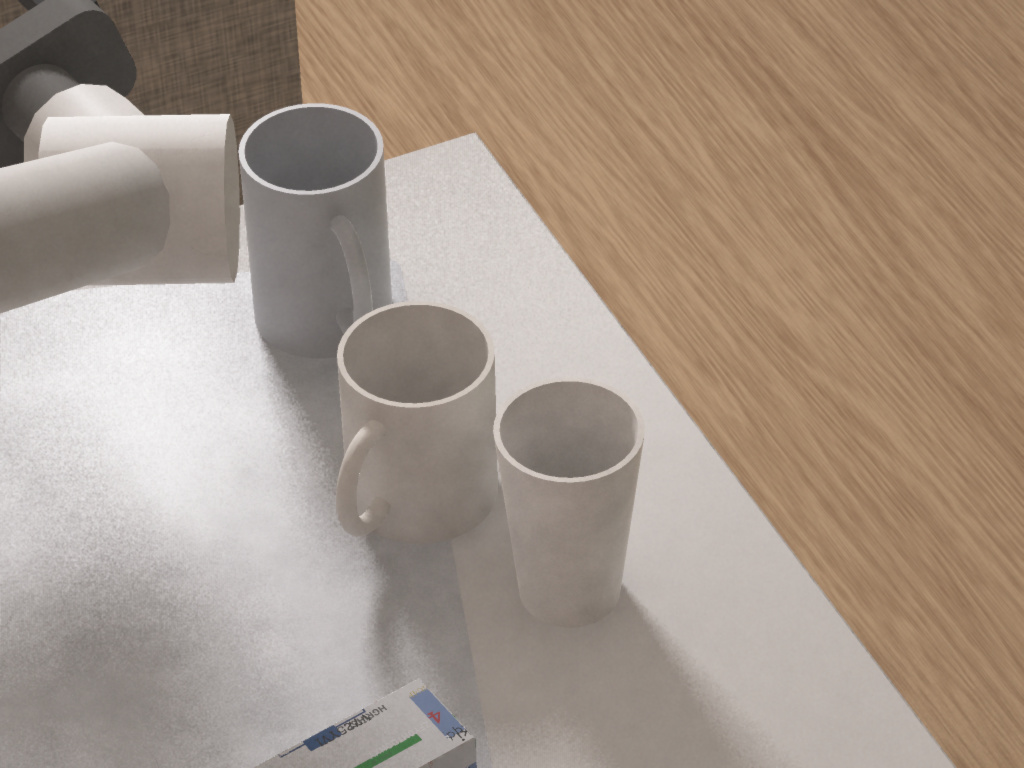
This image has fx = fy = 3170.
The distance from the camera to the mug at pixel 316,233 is one hundred sixty-four centimetres.
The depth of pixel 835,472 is two hundred forty-nine centimetres.
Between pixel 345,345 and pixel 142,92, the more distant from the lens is pixel 142,92.
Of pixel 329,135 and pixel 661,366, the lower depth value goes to pixel 329,135.
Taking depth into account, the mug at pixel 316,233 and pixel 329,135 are seven centimetres apart.
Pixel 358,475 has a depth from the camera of one hundred fifty-four centimetres.
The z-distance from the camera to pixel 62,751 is one hundred fifty centimetres.
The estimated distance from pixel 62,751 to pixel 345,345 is twenty-four centimetres.
